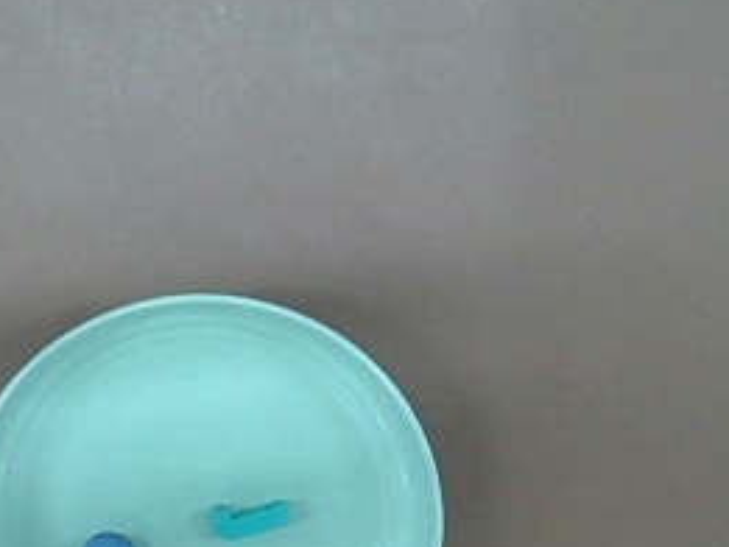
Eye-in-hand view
Is the camera more than 90 cm away from point 180,514? Yes or no?
Answer:
no
is point 353,101 further away than 26 cm from cam
Yes or no?
Answer:
yes
Looking at this photo, what's the depth of point 291,280 (cm)?
Answer:
45 cm
How far back from the lens is point 132,221 (cm)?
Answer:
44 cm
